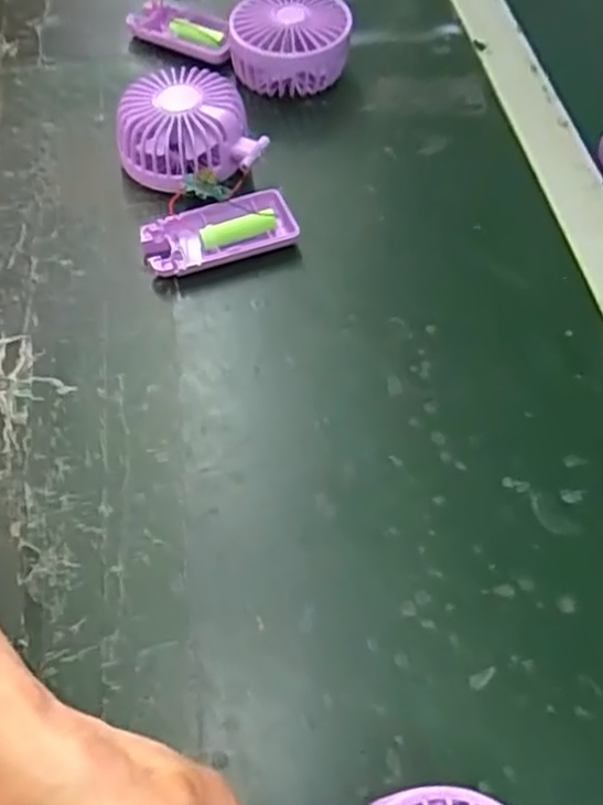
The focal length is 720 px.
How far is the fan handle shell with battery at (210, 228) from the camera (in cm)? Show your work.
Opposite edges: (143, 256), (293, 215)
Real size ≈ 9.8 cm
Apparent size = √((293 - 143)² + (256 - 215)²) = 156 px
Distance from the camera = focal length · real size / apparent size = 720 · 9.8 / 156 = 45.2 cm
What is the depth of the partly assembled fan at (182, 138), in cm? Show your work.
Opposite edges: (115, 137), (268, 138)
Real size ≈ 10.2 cm
Apparent size = √((268 - 115)² + (138 - 137)²) = 153 px
Distance from the camera = focal length · real size / apparent size = 720 · 10.2 / 153 = 48.0 cm
